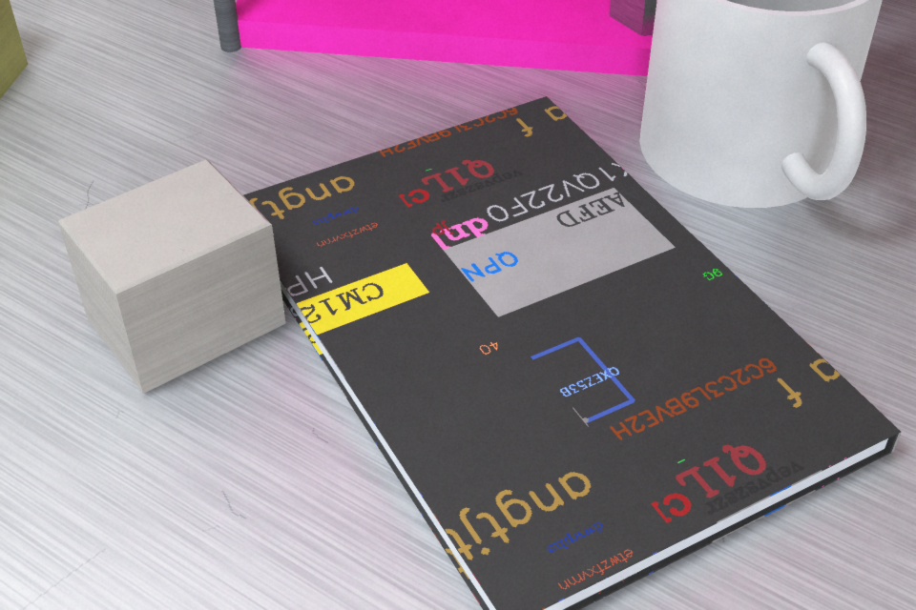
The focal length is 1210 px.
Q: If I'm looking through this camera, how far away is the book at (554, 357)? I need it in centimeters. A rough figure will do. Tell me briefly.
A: Approximately 42 cm.
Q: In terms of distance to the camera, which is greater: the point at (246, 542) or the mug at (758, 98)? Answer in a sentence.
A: The mug at (758, 98) is further away.
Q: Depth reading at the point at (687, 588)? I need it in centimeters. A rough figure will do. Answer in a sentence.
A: The point at (687, 588) sits about 37 cm away.
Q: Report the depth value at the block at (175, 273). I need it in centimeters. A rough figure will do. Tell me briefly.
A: Somewhere near 40 cm.
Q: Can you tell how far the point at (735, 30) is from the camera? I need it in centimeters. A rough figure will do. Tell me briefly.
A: 45 cm.
